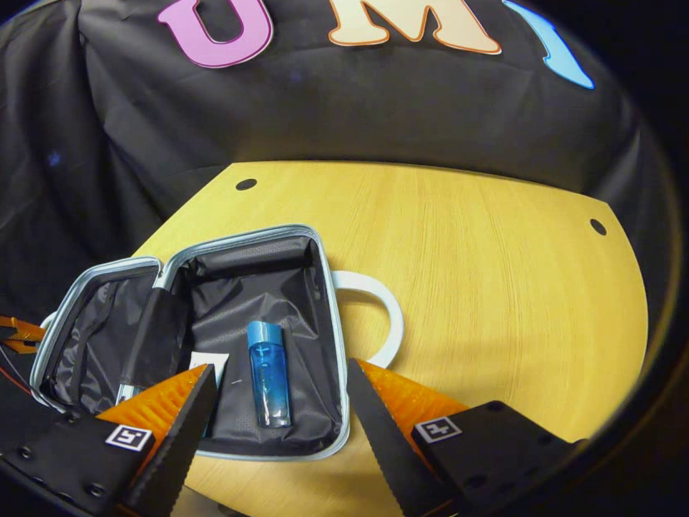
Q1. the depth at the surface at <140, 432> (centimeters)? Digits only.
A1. 5.0

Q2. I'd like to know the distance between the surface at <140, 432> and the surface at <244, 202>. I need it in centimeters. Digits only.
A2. 59.8

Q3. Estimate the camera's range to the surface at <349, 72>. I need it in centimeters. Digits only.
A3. 46.3

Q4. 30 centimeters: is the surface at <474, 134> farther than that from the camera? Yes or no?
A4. yes

